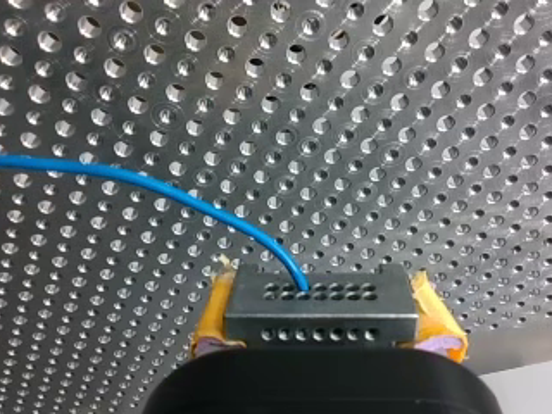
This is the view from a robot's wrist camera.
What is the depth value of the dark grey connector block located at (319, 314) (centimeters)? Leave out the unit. 10.6
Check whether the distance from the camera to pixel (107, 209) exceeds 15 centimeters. yes
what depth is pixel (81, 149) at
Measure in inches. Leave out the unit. 10.8
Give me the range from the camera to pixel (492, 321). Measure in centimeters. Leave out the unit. 37.4
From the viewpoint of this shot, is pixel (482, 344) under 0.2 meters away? no
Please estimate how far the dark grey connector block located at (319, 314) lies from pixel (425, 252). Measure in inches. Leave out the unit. 9.3
